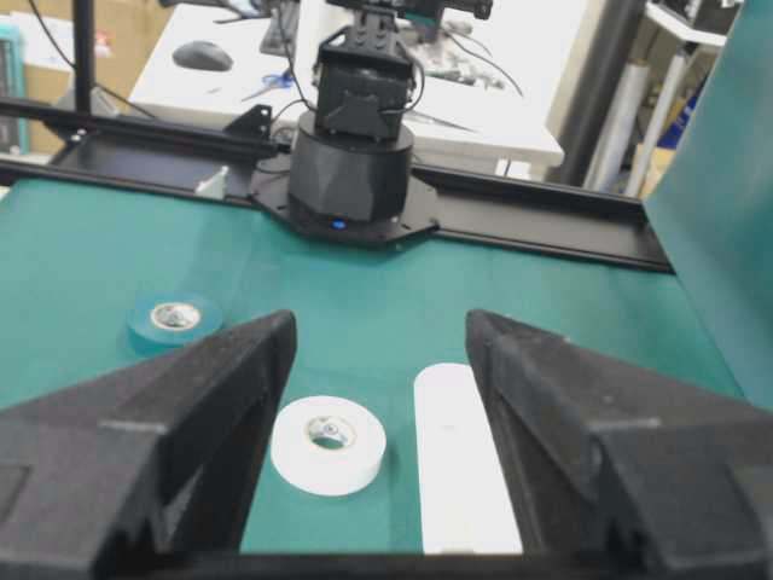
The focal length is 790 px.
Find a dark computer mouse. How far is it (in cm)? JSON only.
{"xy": [202, 54], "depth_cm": 133.5}
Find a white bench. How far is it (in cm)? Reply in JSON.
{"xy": [483, 121], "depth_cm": 133.6}
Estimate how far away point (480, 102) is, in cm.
141.9
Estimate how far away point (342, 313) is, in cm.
69.1
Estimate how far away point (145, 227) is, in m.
0.757
